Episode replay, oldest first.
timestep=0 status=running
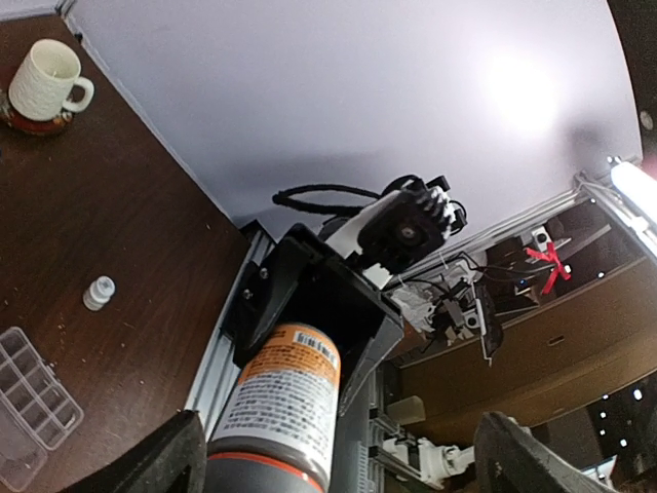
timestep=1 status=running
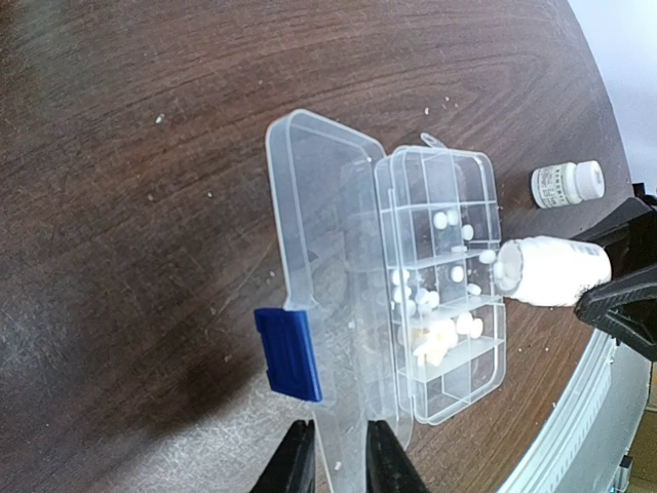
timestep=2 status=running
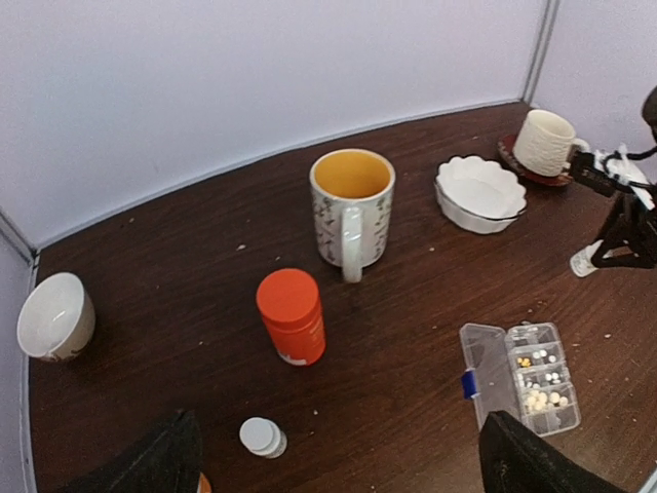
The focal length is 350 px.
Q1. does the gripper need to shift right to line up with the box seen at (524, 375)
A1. yes

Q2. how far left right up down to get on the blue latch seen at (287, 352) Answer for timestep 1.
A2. left: 1.4 centimeters, up: 2.8 centimeters

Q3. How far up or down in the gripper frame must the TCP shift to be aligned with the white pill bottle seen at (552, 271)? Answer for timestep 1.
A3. up: 2.8 centimeters

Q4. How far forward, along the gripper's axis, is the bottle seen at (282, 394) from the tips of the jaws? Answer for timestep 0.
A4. about 3.1 centimeters

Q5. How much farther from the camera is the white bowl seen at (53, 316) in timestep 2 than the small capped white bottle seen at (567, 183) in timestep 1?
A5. 14.5 centimeters

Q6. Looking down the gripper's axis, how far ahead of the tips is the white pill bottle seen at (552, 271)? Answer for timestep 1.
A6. about 5.3 centimeters

